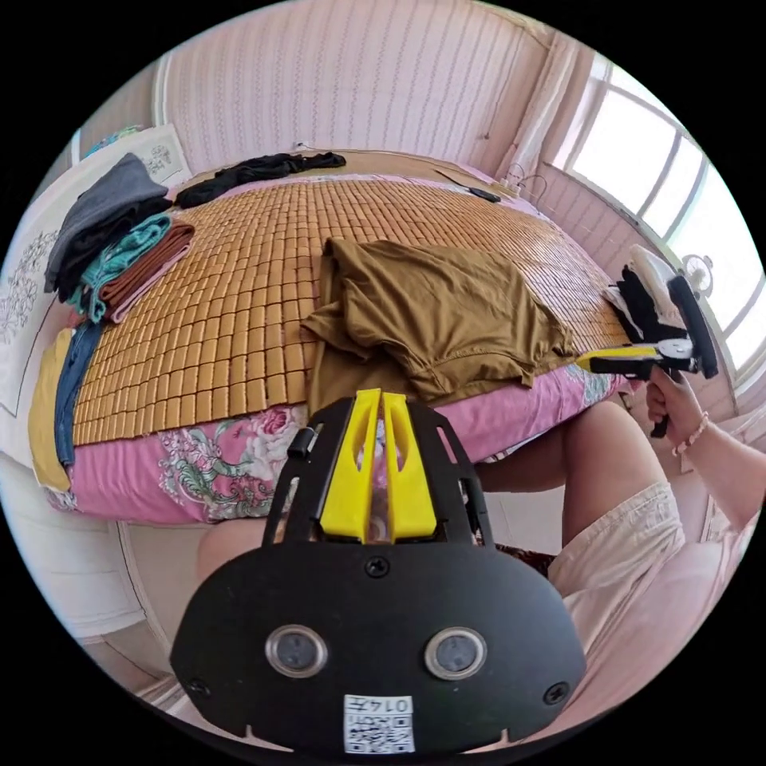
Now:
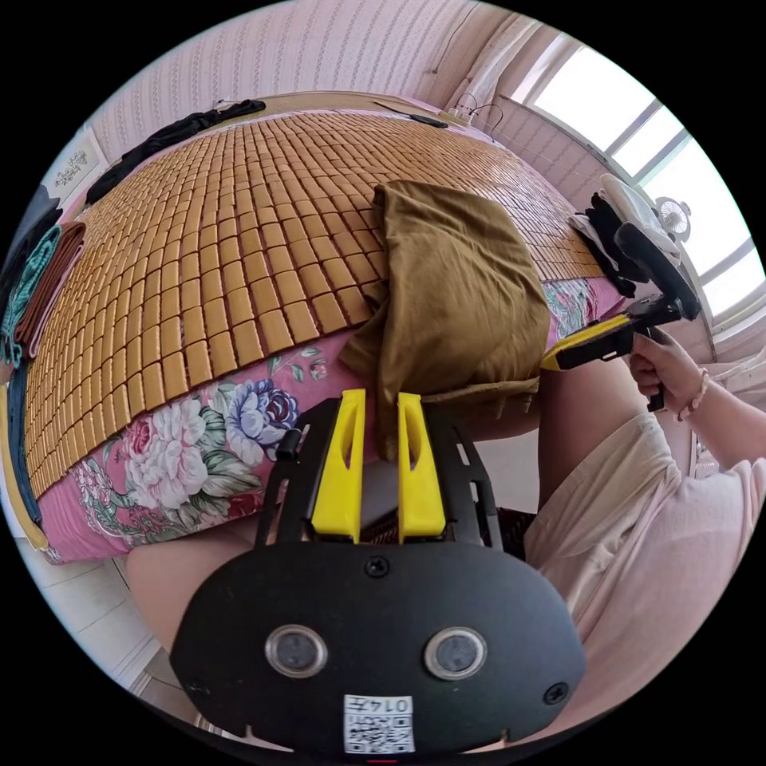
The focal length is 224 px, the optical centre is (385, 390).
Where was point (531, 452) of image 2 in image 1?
[557, 505]
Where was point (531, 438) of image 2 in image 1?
[557, 493]
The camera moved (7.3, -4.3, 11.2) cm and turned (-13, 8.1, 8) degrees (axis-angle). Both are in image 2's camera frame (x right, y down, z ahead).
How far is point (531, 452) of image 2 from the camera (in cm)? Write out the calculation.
Same point in image 1: (557, 505)
Lens distortion: too large to triangulate
Depth by eye ≈ 104.1 cm
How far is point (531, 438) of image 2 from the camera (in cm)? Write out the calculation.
Same point in image 1: (557, 493)
Lens distortion: too large to triangulate
Depth by eye ≈ 105.9 cm
